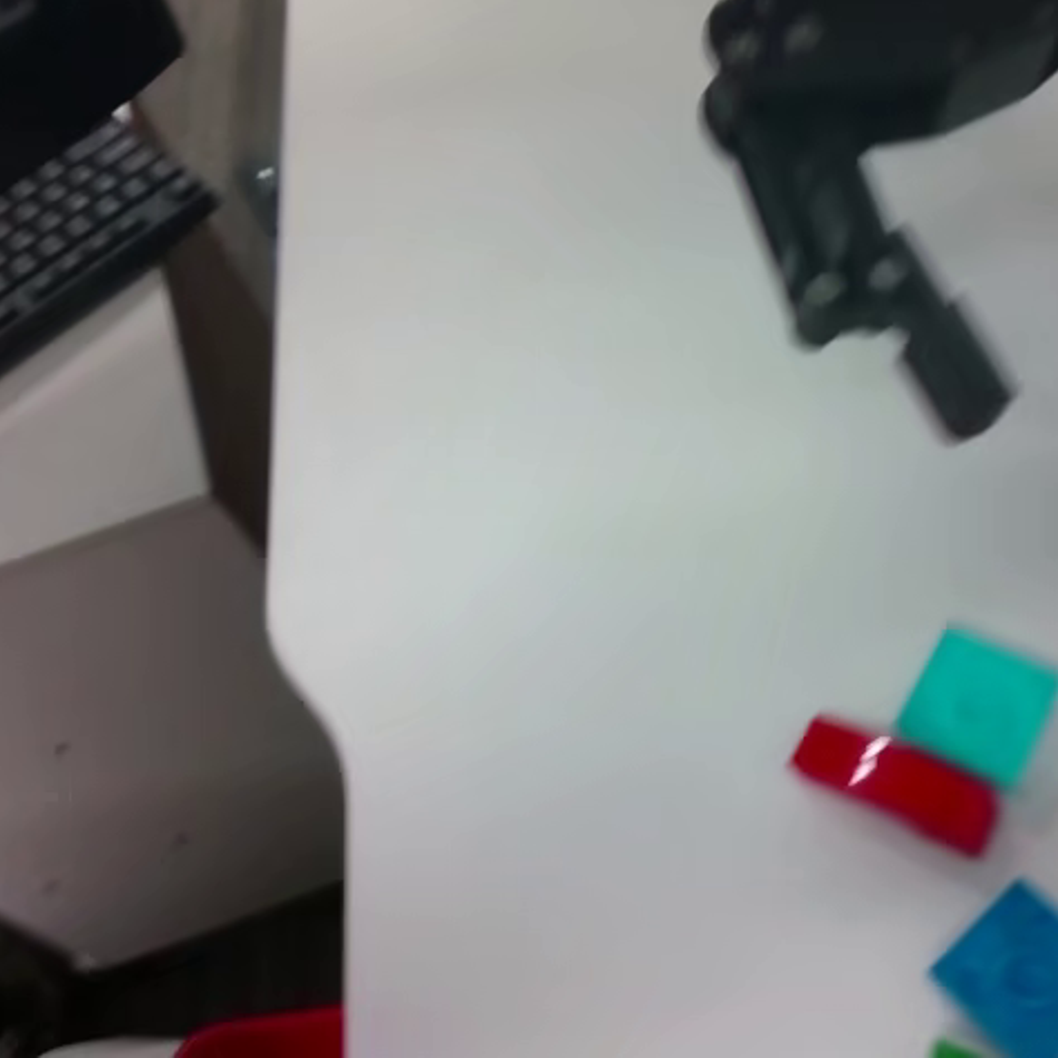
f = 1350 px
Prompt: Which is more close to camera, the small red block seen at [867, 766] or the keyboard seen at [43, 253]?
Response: The closer one is the small red block.

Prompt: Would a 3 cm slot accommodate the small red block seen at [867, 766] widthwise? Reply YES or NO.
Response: YES

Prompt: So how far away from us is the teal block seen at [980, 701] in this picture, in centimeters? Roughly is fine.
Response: Close to 33 cm.

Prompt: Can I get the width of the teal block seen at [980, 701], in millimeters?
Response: It measures about 31 mm.

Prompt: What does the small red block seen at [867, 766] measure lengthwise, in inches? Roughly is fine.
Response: It comes to about 2 in.

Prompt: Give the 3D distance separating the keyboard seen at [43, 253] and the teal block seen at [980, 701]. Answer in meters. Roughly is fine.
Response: About 0.62 m.

